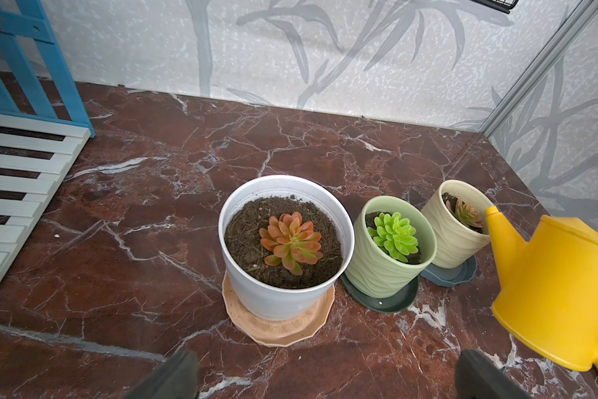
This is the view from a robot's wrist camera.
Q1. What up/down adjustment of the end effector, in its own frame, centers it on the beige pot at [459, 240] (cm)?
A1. down 11.7 centimeters

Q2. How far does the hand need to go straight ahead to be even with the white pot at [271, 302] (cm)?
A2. 11.4 centimeters

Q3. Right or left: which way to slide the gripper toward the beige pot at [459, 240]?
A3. right

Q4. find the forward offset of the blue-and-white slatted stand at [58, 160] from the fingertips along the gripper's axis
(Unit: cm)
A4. 26.8 centimeters

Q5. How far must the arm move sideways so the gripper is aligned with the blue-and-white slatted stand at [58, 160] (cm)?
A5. left 33.6 centimeters

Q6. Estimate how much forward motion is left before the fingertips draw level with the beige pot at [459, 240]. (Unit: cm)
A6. 26.0 centimeters

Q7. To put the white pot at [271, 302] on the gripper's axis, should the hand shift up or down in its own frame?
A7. down

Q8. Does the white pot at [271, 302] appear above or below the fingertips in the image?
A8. above

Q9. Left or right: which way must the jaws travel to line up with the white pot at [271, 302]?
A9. left

